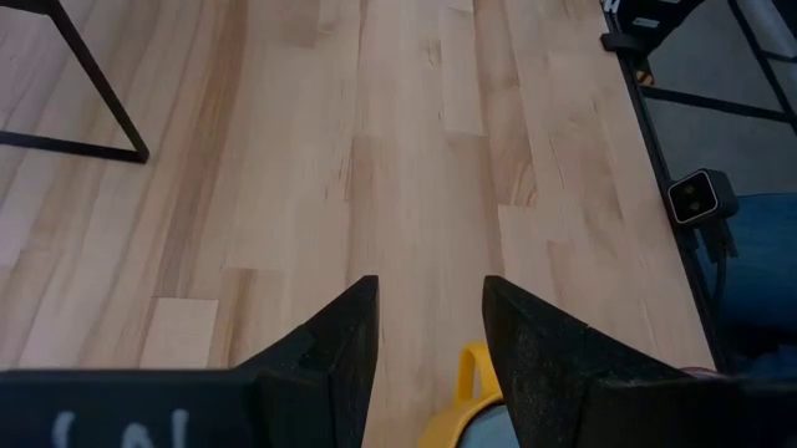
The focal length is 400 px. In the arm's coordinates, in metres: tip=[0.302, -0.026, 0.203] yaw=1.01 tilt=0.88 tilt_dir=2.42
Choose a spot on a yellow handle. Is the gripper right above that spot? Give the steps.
Yellow handle: at (475, 356)
Spot straight below the gripper: (362, 395)
Offset right in the picture ≈ 0.061 m
Offset up in the picture ≈ 0.016 m
Picture right, in the arm's axes = (cos(yaw), sin(yaw)) = (cos(1.01), sin(1.01)) = (0.532, 0.847)
Picture up, in the arm's axes = (-sin(yaw), cos(yaw)) = (-0.847, 0.532)
Move = offset right × picture right + offset up × picture up = 0.061 × (0.532, 0.847) + 0.016 × (-0.847, 0.532) = (0.019, 0.060) m
Goal = tip + move = (0.302, -0.026) + (0.019, 0.060) = (0.321, 0.034) m
Distance to move = √(0.019² + 0.060²) = 0.063 m
Lined up (within 0.02 m)? 0.063 ≥ 0.02, so no
